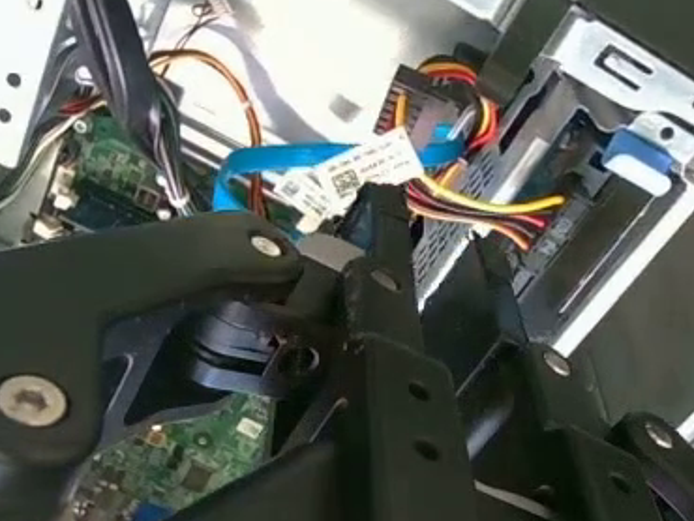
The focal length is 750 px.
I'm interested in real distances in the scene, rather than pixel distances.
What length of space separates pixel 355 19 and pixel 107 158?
129 mm

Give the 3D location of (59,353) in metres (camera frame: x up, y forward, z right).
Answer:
(-0.009, 0.075, -0.029)

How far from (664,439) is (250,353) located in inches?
2.61

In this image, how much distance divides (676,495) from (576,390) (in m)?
0.021

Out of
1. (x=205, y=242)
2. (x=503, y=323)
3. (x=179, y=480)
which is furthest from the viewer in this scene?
(x=179, y=480)

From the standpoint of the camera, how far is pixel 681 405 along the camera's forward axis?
0.224 m

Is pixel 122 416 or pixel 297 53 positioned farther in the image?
pixel 297 53

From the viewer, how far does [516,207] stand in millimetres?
185

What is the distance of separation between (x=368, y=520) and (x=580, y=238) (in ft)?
0.469

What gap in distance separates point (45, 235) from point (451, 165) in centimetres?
19.8

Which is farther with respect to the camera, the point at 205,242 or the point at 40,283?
the point at 205,242

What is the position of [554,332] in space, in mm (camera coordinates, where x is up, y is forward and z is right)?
(-21, 210, 59)

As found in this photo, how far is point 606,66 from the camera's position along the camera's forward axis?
0.517 feet

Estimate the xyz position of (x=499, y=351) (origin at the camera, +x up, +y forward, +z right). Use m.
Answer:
(-0.015, 0.125, 0.026)

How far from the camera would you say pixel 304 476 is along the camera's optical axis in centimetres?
7.8

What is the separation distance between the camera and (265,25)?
1.073 ft

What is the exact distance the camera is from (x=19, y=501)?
0.213 feet

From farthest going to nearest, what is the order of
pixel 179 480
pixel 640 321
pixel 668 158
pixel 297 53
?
pixel 179 480 > pixel 297 53 > pixel 640 321 > pixel 668 158

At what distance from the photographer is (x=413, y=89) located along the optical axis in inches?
7.30

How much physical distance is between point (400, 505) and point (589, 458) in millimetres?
34

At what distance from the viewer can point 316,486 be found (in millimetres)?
78

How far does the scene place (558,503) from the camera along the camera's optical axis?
0.300 ft

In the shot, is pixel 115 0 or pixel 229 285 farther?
pixel 115 0
